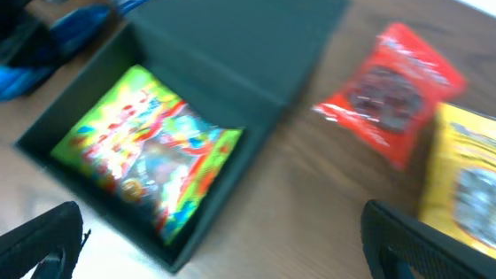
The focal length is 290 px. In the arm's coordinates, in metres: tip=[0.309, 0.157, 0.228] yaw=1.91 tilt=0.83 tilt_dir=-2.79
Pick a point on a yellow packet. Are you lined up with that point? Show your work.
Yellow packet: at (462, 199)
Spot straight below the gripper: (222, 234)
Offset right in the image ≈ 0.249 m
Offset up in the image ≈ 0.032 m
Image right, in the arm's axes = (cos(yaw), sin(yaw)) = (cos(1.91), sin(1.91)) = (-0.333, 0.943)
Image up, in the arm's axes = (-sin(yaw), cos(yaw)) = (-0.943, -0.333)
Move = offset right · image right + offset up · image up = 0.249 · (-0.333, 0.943) + 0.032 · (-0.943, -0.333) = (-0.113, 0.224) m
New position = tip + move = (0.309, 0.157) + (-0.113, 0.224) = (0.196, 0.381) m
Distance to move = √((-0.113)² + 0.224²) = 0.251 m
Lined up (within 0.02 m)? 0.251 ≥ 0.02, so no
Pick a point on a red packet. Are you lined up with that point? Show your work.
Red packet: at (406, 79)
Spot straight below the gripper: (222, 234)
Offset right in the image ≈ 0.222 m
Offset up in the image ≈ 0.171 m
Image right, in the arm's axes = (cos(yaw), sin(yaw)) = (cos(1.91), sin(1.91)) = (-0.333, 0.943)
Image up, in the arm's axes = (-sin(yaw), cos(yaw)) = (-0.943, -0.333)
Move = offset right · image right + offset up · image up = 0.222 · (-0.333, 0.943) + 0.171 · (-0.943, -0.333) = (-0.235, 0.152) m
New position = tip + move = (0.309, 0.157) + (-0.235, 0.152) = (0.074, 0.309) m
Distance to move = √((-0.235)² + 0.152²) = 0.280 m
Lined up (within 0.02 m)? 0.280 ≥ 0.02, so no
